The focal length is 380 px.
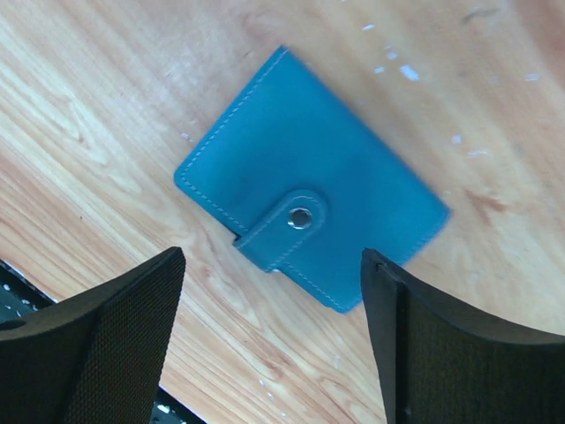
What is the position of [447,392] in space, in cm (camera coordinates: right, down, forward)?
(3.1, 3.4, 7.0)

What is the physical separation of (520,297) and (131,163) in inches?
8.30

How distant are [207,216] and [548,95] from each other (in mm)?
166

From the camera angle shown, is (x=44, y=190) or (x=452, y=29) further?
(x=44, y=190)

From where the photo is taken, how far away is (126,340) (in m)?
0.097

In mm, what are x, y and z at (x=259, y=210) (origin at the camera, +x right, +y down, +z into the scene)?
(-10, -1, 165)

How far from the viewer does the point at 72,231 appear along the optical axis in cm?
19.1

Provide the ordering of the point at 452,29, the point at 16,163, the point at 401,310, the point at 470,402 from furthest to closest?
the point at 16,163, the point at 452,29, the point at 401,310, the point at 470,402

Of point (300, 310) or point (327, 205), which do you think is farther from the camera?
point (300, 310)

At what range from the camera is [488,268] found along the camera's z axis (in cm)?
19.5

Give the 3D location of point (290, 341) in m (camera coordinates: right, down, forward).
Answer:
(0.005, 0.072, 0.210)

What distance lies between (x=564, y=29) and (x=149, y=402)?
0.702 ft

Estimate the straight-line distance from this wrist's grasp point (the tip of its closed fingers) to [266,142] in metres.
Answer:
0.048

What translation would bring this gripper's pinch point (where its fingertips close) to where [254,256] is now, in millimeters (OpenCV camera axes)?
(-8, 1, 22)

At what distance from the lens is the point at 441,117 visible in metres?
0.171

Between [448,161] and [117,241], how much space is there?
0.167 meters

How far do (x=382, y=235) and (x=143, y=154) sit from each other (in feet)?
0.383

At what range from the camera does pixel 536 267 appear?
194 mm

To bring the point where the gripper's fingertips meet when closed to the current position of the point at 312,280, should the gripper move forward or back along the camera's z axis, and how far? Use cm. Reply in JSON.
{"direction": "forward", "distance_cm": 2.6}

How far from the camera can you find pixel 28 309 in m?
0.206

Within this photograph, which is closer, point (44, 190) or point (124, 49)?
point (124, 49)

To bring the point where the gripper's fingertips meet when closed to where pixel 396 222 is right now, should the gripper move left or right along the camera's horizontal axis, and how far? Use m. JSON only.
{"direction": "right", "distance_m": 0.056}

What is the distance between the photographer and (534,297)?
0.200 m

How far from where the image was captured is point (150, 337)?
0.373 feet

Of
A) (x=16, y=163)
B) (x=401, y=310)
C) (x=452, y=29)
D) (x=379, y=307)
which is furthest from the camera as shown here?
(x=16, y=163)

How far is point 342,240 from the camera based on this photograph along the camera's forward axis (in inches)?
6.68

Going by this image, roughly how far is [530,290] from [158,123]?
20.6cm
